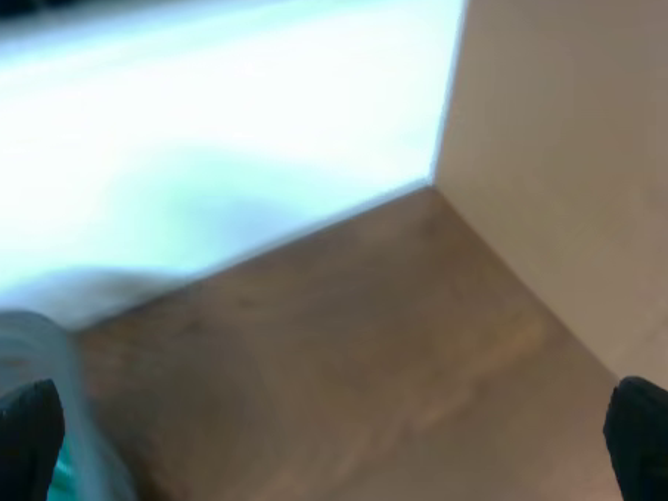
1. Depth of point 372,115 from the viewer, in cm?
67.4
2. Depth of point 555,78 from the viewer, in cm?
52.8
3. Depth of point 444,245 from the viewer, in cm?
76.4
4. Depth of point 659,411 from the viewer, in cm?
7.9
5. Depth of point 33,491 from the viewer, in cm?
8.8
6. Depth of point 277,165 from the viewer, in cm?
65.5
